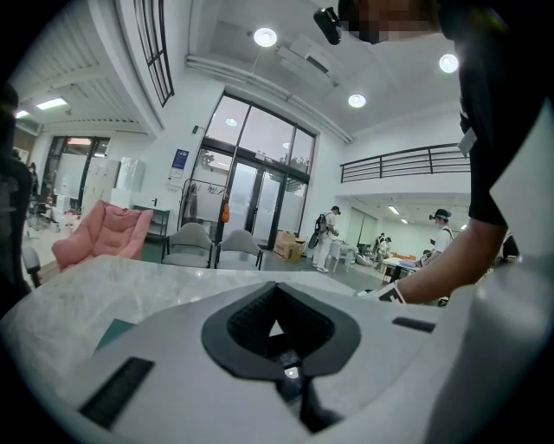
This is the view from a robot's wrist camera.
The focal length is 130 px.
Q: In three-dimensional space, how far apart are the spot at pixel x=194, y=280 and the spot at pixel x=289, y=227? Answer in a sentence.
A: The spot at pixel x=194, y=280 and the spot at pixel x=289, y=227 are 13.0 feet apart.
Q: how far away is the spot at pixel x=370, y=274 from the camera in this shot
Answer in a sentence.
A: The distance between the lens and the spot at pixel x=370, y=274 is 11.2 feet.
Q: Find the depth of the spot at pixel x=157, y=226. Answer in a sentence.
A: Seen from the camera, the spot at pixel x=157, y=226 lies at a depth of 7.6 feet.
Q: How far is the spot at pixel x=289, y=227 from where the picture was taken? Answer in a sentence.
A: From the viewpoint of this photo, the spot at pixel x=289, y=227 is 14.1 feet away.
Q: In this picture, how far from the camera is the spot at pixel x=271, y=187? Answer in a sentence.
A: From the lens, the spot at pixel x=271, y=187 is about 12.6 feet away.
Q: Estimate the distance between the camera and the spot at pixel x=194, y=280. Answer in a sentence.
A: Along the camera's viewing axis, the spot at pixel x=194, y=280 is 1.3 feet out.
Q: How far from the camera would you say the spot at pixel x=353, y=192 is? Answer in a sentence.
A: Measured from the camera, the spot at pixel x=353, y=192 is 13.3 feet away.
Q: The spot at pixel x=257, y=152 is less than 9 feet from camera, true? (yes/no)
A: No.
